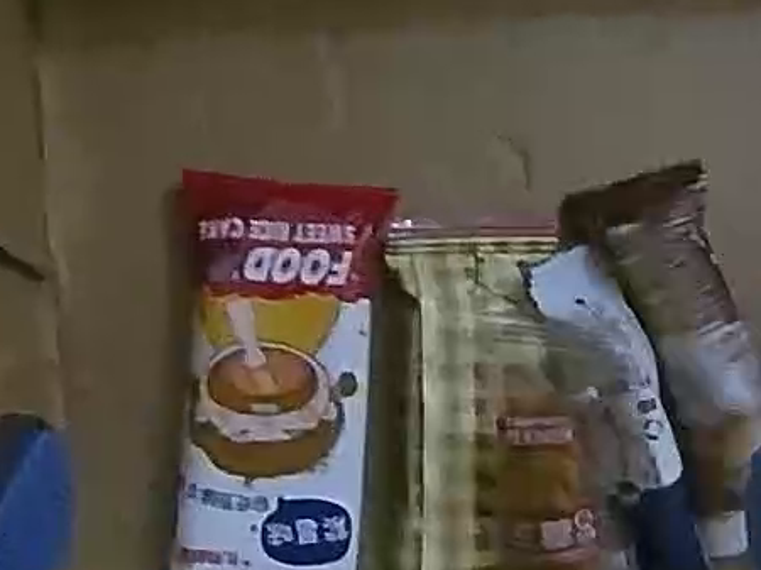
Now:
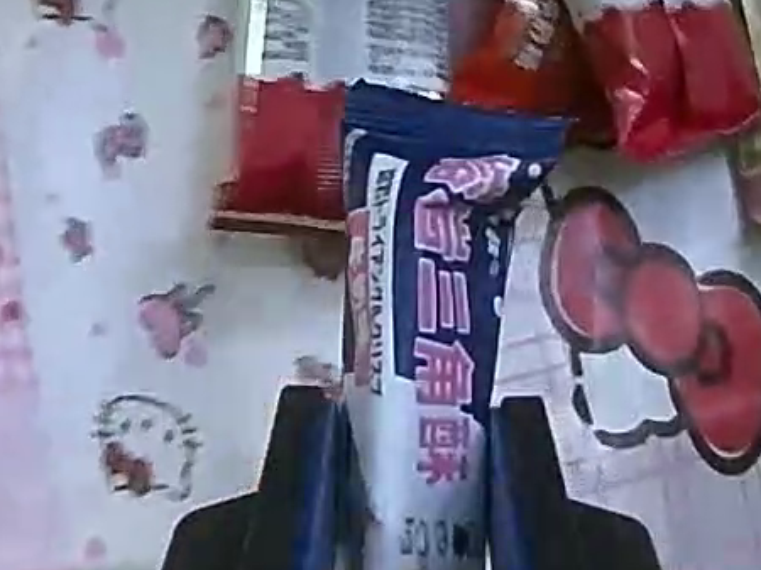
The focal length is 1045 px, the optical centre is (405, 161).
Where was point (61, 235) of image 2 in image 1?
out of view
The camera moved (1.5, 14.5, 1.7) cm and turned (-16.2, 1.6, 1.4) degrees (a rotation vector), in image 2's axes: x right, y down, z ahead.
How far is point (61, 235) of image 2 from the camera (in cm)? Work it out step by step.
In image 1: out of view, so can't triangulate
Estimated depth ≈ 17.3 cm
